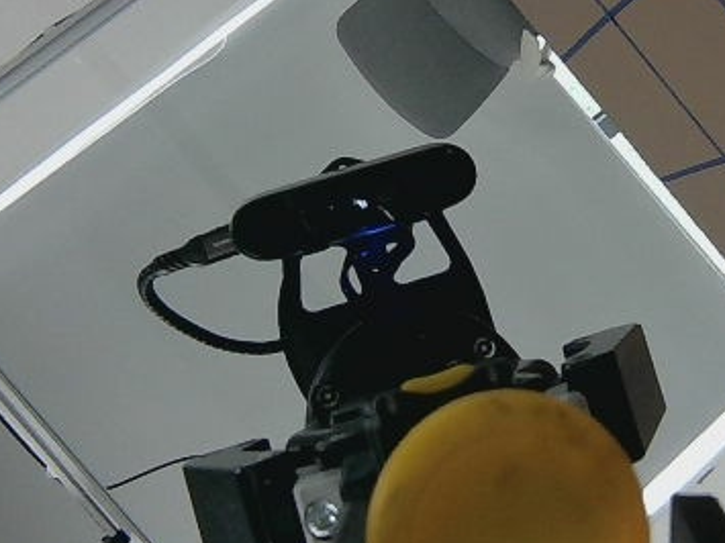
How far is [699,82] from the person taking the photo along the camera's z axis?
3.610 ft

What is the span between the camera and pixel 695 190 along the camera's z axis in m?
1.33

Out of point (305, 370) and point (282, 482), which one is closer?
point (282, 482)

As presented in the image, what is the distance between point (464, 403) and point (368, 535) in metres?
0.02

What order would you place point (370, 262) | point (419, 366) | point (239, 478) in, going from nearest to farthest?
point (239, 478) → point (419, 366) → point (370, 262)

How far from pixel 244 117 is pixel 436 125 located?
1.884 feet

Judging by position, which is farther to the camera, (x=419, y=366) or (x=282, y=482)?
(x=419, y=366)

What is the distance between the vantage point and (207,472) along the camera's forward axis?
24.2 centimetres

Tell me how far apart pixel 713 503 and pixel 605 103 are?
1308 mm

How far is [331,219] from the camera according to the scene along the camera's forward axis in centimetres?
32.4

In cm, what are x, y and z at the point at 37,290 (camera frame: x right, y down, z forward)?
(-80.1, 4.5, 246.3)

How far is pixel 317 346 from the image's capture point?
32.4cm

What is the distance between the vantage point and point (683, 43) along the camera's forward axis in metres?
1.07

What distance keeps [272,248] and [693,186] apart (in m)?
1.13

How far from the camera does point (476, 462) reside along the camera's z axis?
0.443ft

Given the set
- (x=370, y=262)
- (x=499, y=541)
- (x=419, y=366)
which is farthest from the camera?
(x=370, y=262)

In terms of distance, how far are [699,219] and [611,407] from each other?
1257 mm

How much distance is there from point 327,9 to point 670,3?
1.55 m

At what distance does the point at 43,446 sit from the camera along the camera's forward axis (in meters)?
1.37

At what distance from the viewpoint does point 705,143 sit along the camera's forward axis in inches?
47.21

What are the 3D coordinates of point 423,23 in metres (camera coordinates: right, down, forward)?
(0.136, -0.558, 2.105)

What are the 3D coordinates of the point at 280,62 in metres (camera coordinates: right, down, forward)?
(-0.211, -0.543, 2.468)
